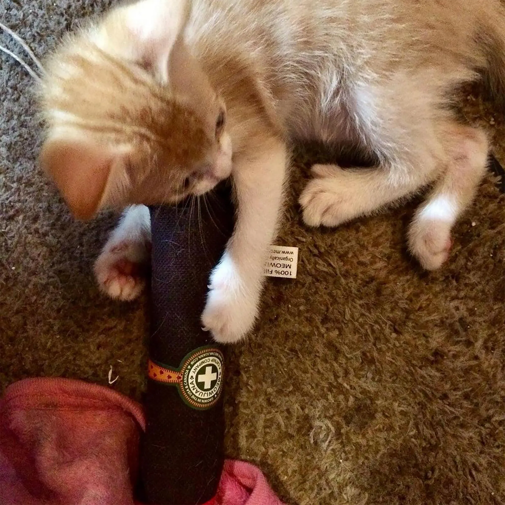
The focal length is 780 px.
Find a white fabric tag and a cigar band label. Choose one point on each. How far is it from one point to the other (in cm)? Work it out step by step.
White fabric tag: at (281, 262), depth ≈ 42.7 cm
Cigar band label: at (194, 376), depth ≈ 38.0 cm
Gap across the image ≈ 7.1 cm
Depth gap = 42.7 − 38.0 = 4.7 cm
Total distance = √(gap across the image² + depth gap²) = √(7.1² + 4.7²) = 8.5 cm
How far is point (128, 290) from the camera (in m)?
0.411
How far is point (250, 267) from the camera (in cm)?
39.4
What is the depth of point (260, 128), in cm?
39.0
